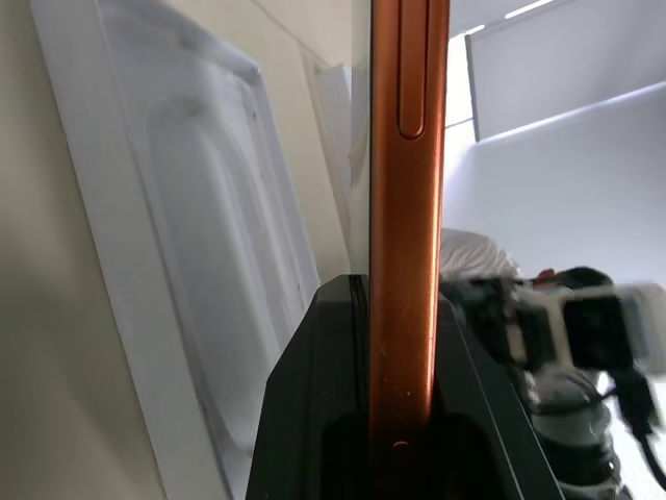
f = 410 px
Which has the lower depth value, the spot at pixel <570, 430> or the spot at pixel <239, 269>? The spot at pixel <239, 269>.
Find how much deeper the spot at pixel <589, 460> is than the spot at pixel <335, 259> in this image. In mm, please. 43 millimeters.
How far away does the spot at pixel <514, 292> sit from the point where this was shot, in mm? 250 millimeters.
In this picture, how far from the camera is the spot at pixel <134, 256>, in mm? 116 millimeters.
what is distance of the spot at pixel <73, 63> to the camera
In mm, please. 113 millimeters.
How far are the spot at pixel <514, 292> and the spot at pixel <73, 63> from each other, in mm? 242 millimeters.
